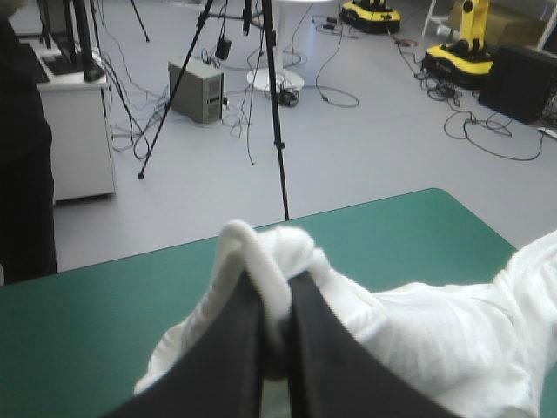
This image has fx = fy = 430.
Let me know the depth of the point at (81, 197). I'd say 2.021m.
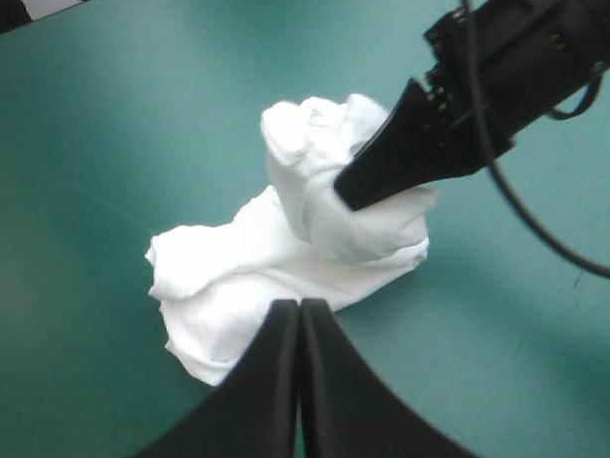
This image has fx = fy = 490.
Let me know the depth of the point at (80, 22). I'd say 0.530m.
